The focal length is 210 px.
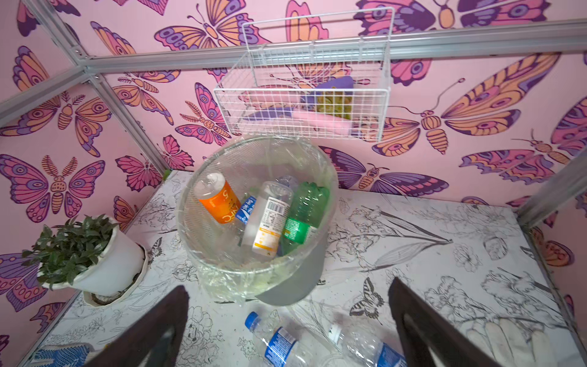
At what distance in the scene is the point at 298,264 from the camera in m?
0.28

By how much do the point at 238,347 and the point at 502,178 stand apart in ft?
2.34

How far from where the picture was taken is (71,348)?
47.8 centimetres

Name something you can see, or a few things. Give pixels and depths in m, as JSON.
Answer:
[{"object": "orange-labelled bottle", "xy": [218, 202], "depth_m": 0.362}, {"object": "white-and-yellow label", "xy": [269, 219], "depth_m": 0.326}, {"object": "green bottle", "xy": [304, 213], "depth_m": 0.343}]

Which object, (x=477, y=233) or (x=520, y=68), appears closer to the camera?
(x=520, y=68)

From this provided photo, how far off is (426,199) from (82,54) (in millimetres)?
1029

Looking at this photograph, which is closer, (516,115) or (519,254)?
(516,115)

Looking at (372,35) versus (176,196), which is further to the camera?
(176,196)

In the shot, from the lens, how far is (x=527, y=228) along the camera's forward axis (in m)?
0.51

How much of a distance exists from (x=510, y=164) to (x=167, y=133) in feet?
3.16

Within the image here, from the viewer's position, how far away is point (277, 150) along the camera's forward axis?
17.29 inches

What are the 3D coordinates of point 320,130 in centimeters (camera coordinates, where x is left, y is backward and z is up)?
(-5.4, -34.4, 7.6)

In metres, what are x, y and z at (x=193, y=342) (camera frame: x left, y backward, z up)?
(0.209, -0.459, -0.337)

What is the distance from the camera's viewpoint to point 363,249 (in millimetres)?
533

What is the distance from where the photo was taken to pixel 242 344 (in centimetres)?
44.4

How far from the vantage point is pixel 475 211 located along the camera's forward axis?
55.6cm

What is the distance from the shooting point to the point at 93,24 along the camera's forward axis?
0.50 m

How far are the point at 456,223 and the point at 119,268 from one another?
0.87 meters
